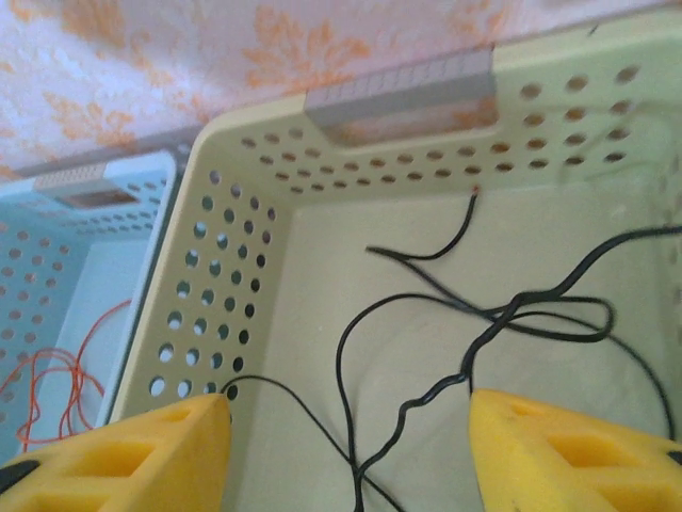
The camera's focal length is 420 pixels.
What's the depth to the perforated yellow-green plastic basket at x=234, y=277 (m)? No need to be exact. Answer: approximately 0.23 m
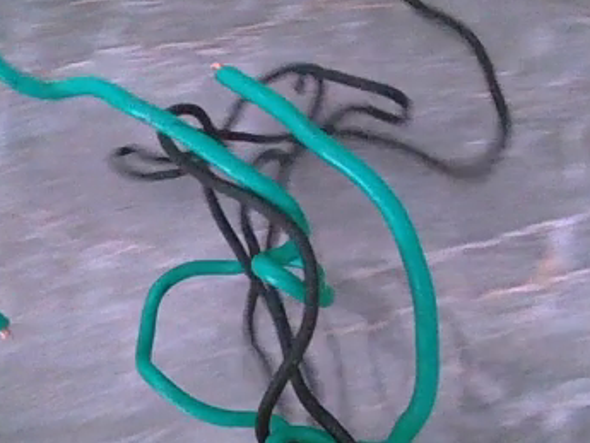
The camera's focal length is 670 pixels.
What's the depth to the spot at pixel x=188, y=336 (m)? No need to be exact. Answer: approximately 0.14 m
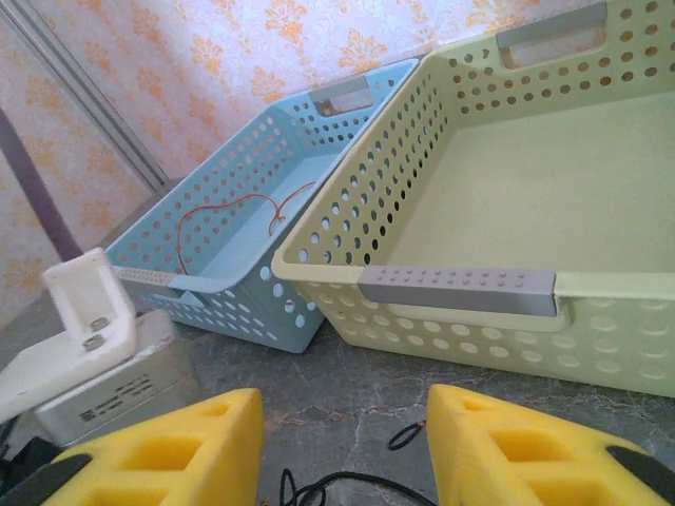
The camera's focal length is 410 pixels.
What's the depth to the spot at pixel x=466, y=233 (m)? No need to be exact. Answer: approximately 0.30 m
